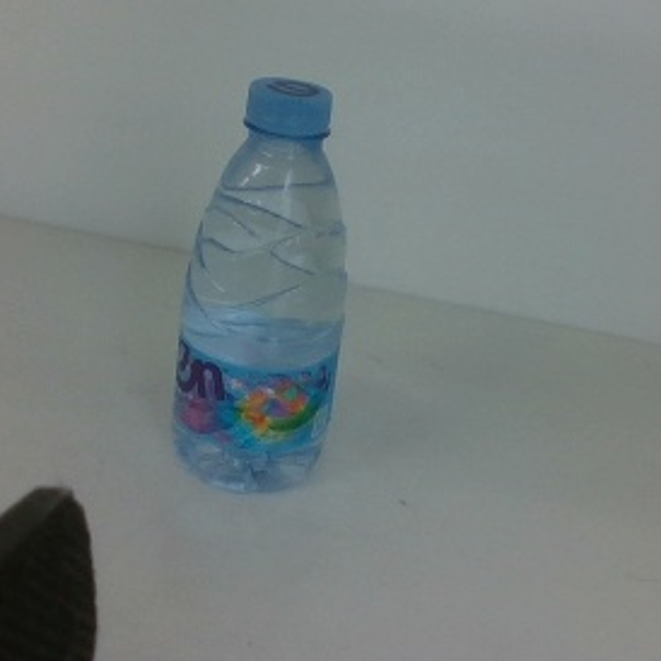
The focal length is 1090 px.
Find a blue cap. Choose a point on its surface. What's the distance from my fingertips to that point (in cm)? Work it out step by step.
Where the fingertips would meet: at (426, 559), depth ≈ 11.9 cm
Blue cap: at (288, 102), depth ≈ 40.7 cm
Ahead = object depth - fingertip depth = 40.7 - 11.9 = 28.8 cm
Right of the fingertips ≈ -3.6 cm
Down from the fingertips ≈ -9.3 cm
Straight-line distance = √(ahead² + right² + down²) = √(28.8² + (-3.6)² + (-9.3)²) = 30.5 cm
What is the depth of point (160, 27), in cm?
64.1
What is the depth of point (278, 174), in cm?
41.1
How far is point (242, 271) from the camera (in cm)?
41.5
